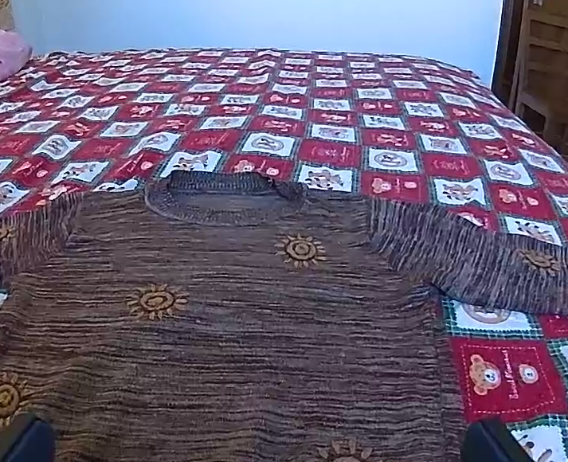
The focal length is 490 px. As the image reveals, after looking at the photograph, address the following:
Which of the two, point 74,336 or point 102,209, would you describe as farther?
point 102,209

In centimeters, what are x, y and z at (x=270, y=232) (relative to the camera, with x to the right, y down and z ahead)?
(-1.5, 0.2, 53.5)

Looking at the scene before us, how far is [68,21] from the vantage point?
236.9 cm

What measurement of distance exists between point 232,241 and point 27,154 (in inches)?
19.10

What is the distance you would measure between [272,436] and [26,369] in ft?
0.684

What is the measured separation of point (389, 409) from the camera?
335mm

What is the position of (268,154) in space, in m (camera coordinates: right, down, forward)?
(-0.023, -0.116, 0.730)

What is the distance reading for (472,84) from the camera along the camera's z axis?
1277 millimetres

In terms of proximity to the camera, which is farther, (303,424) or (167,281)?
(167,281)

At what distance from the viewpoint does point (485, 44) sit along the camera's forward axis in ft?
7.603

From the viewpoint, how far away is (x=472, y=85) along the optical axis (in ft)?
4.110

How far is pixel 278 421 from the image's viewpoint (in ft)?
1.064

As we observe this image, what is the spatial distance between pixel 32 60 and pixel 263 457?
1.813 metres

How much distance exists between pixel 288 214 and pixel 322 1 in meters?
2.080

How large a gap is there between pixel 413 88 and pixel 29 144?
83.1 cm

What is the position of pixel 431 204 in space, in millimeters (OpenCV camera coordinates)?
(182, -35, 586)

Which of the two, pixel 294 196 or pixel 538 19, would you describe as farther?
pixel 538 19

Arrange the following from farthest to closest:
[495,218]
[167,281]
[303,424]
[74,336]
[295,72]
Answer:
[295,72] > [495,218] > [167,281] > [74,336] > [303,424]

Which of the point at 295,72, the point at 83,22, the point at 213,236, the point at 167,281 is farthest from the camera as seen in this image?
the point at 83,22

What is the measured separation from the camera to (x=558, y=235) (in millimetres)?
562

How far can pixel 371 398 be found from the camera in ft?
1.128

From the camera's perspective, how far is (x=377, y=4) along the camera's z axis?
2.276m

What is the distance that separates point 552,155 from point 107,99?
0.939 metres
